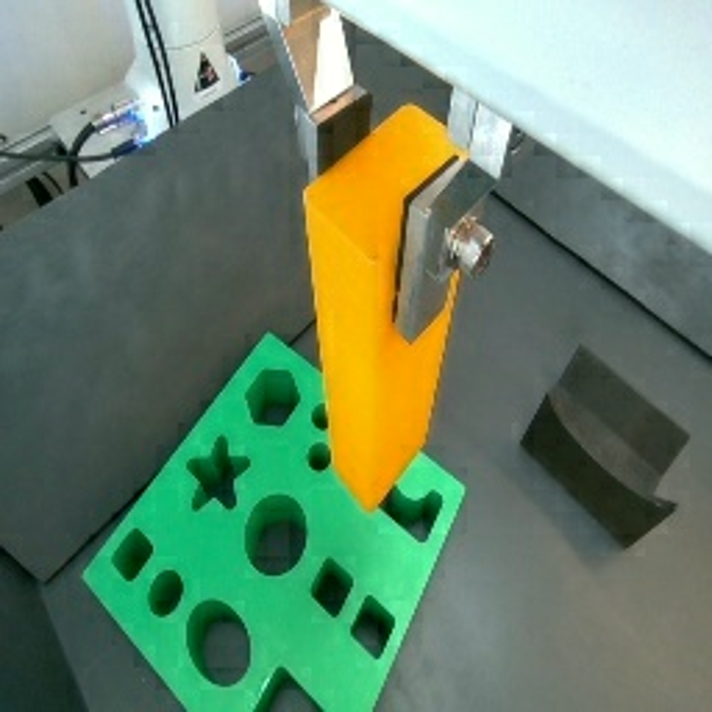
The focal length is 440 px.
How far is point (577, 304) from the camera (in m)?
0.55
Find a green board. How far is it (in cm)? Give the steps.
Position in the image: (246, 571)
Edges: (161, 469), (397, 651)
Span in pixels = sqrt((397 - 161)^2 + (651 - 469)^2) = 298 px
Actual span: about 23.1 cm
Distance from the camera = focal length * actual span / span in pixels = 440 * 23.1 / 298 = 34.1 cm
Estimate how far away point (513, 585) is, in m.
0.40
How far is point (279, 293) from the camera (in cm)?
50.1
